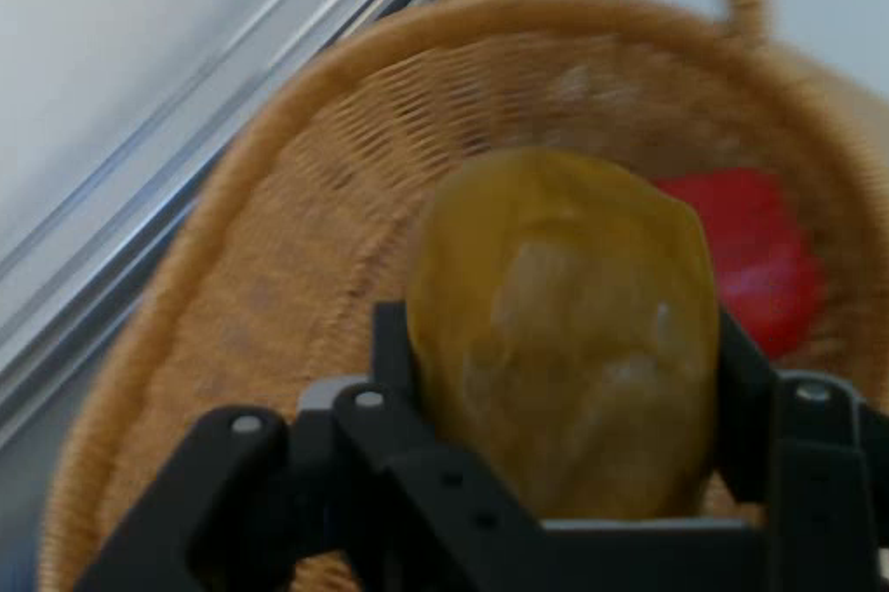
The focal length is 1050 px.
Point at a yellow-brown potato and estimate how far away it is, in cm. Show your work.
Pixel: (562, 295)
Edges: (411, 333), (717, 333)
Apparent span = 717 - 411 = 306 px
True span ~ 4.5 cm
Distance = focal length * true span / apparent span = 1050 * 4.5 / 306 = 15.4 cm
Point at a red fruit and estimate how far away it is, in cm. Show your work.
Pixel: (766, 269)
Edges: (710, 172), (803, 338)
Apparent span = sqrt((803 - 710)**2 + (338 - 172)**2) = 190 px
True span ~ 6.8 cm
Distance = focal length * true span / apparent span = 1050 * 6.8 / 190 = 37.6 cm
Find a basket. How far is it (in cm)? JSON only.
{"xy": [294, 239], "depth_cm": 45.9}
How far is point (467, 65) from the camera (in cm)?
46.7
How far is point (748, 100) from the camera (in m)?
0.417
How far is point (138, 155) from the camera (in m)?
0.574
